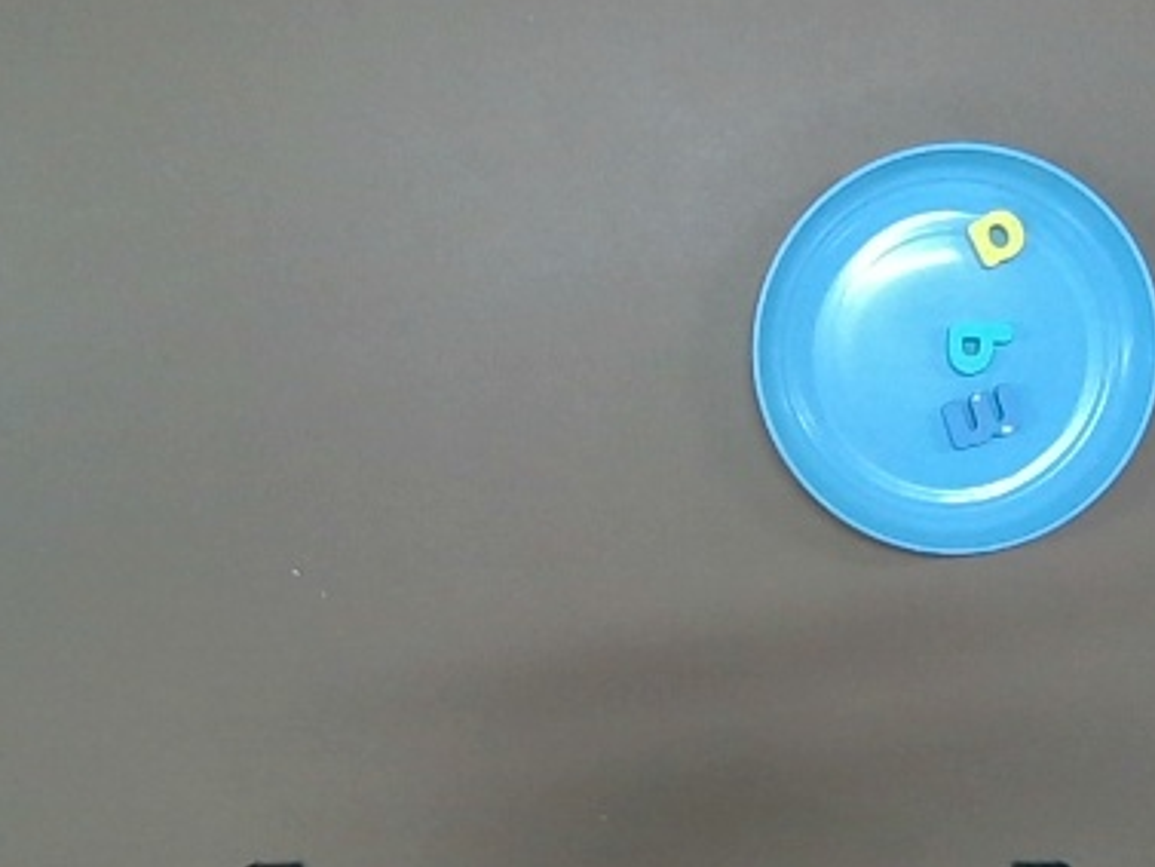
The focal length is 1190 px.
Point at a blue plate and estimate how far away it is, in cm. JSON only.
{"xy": [957, 307], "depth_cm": 58.2}
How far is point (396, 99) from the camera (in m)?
0.584
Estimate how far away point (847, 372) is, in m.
0.584
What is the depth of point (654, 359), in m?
0.594
